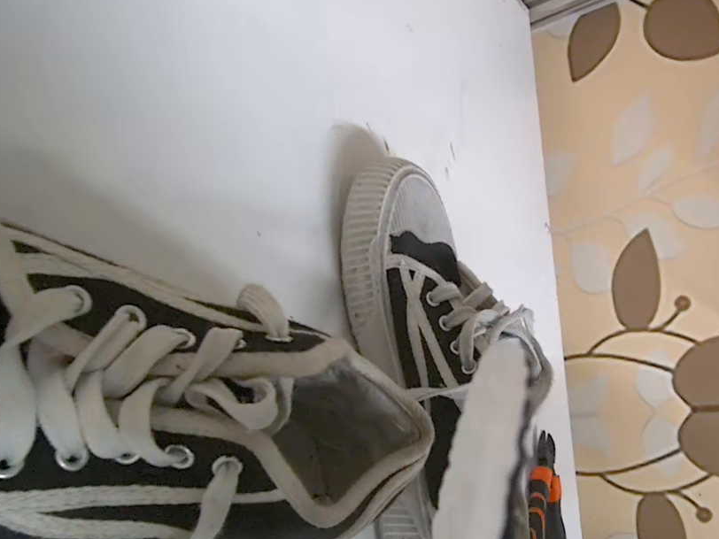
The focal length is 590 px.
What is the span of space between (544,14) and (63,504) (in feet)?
2.36

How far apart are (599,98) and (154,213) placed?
604mm

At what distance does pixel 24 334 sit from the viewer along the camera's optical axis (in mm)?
166

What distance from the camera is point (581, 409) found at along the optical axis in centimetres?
69.6

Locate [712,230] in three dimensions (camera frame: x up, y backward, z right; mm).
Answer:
(40, -623, 392)

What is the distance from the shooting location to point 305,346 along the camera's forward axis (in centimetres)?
19.4

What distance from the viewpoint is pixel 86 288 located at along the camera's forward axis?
0.18 m

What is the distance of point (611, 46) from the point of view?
704 millimetres

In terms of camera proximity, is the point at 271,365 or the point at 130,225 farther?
the point at 130,225

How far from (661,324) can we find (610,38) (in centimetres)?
32.0

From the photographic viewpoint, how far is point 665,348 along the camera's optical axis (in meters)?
0.64

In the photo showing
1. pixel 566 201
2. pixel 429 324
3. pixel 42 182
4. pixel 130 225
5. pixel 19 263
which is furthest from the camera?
pixel 566 201

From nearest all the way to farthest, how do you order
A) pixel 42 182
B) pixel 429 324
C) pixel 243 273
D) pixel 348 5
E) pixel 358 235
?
pixel 42 182 < pixel 243 273 < pixel 429 324 < pixel 358 235 < pixel 348 5

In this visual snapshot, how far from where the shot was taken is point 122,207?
25.3cm

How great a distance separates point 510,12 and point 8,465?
62.2cm

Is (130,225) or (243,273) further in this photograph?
(243,273)

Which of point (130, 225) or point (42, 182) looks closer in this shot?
point (42, 182)

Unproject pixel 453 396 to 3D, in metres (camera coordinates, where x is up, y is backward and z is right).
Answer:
(-0.061, -0.292, 0.049)

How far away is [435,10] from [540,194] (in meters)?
0.23

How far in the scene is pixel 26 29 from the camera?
0.24m

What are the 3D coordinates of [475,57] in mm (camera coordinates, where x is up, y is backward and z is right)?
(174, -557, 109)

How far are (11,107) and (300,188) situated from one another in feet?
0.45

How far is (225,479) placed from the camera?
178 millimetres
